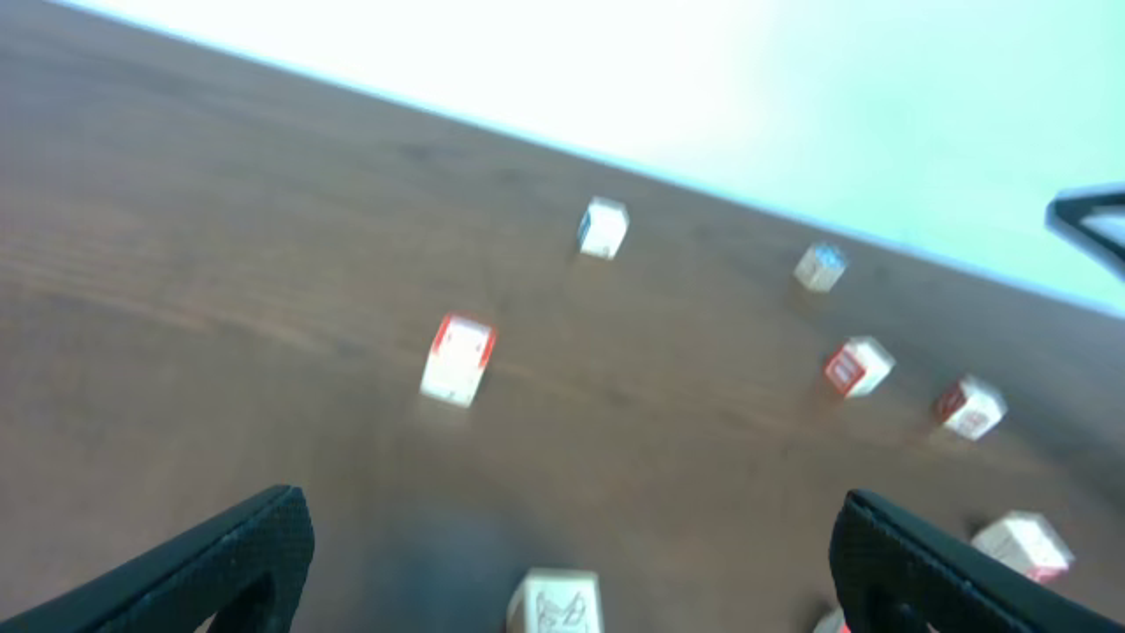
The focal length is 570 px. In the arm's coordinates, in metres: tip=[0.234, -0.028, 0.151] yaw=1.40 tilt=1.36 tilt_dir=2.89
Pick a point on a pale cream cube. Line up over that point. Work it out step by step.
Pale cream cube: at (558, 603)
Spot straight below the gripper: below the image
Error right in the image ≈ 0.046 m
Error up in the image ≈ 0.050 m
Image right, in the arm's axes = (cos(yaw), sin(yaw)) = (cos(1.40), sin(1.40)) = (0.170, 0.985)
Image up, in the arm's axes = (-sin(yaw), cos(yaw)) = (-0.985, 0.170)
Move = error right × image right + error up × image up = 0.046 × (0.170, 0.985) + 0.050 × (-0.985, 0.170) = (-0.041, 0.054) m
Target = tip + move = (0.234, -0.028) + (-0.041, 0.054) = (0.193, 0.026) m
Distance to move = √((-0.041)² + 0.054²) = 0.068 m
Lined up already (within 0.02 m)? 0.068 ≥ 0.02, so no
